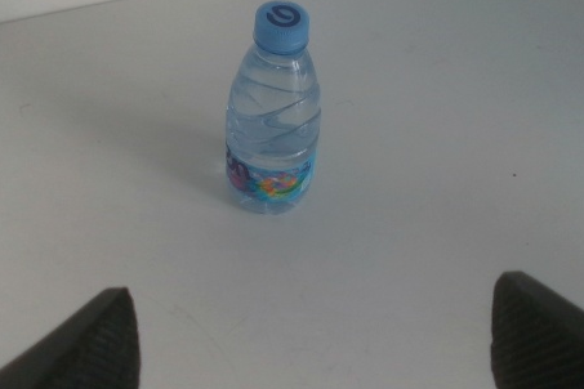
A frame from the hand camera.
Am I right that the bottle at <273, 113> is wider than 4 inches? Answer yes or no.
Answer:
no
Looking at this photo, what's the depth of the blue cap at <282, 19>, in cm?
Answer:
32.5 centimeters
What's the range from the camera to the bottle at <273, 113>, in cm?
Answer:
35.6 centimeters
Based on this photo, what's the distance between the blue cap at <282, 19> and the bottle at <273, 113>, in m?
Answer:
0.058 meters
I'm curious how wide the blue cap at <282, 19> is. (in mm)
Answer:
29 millimeters
